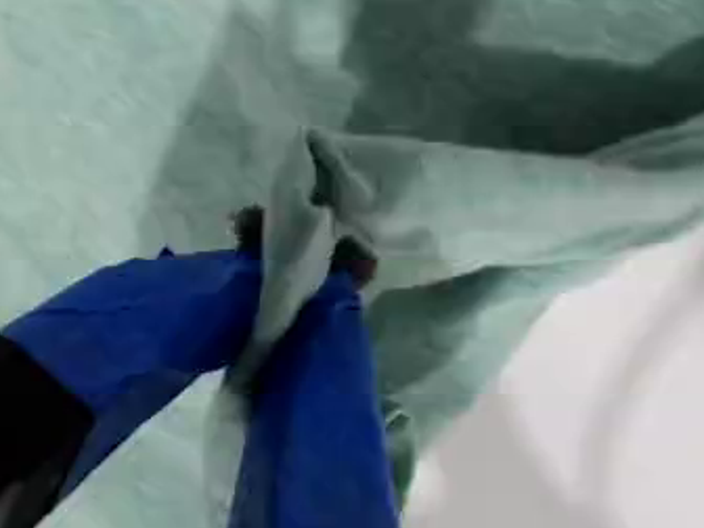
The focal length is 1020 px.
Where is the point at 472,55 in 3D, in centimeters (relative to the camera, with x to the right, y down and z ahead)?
(2.3, -4.0, 20.5)

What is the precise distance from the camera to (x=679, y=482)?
206 mm

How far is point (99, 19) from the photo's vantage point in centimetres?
23.7

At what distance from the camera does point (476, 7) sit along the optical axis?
0.666 feet

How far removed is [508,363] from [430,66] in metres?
0.062

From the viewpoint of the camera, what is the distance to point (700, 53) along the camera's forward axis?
0.190 m

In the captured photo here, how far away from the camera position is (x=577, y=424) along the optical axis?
0.211 metres

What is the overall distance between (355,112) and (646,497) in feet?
0.322

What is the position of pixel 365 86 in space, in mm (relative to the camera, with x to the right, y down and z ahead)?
(3, -36, 215)

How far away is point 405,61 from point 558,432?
0.268 ft

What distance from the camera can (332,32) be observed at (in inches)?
8.48

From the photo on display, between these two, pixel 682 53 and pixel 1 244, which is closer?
pixel 682 53

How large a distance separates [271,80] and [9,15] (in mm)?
72

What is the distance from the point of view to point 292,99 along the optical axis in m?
0.222

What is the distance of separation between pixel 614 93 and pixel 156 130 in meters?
0.102

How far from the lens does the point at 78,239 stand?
25.2 centimetres

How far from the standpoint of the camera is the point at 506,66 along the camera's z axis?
203mm

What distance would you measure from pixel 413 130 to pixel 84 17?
84 mm

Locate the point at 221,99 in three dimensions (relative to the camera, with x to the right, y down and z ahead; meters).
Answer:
(-0.029, -0.037, 0.230)
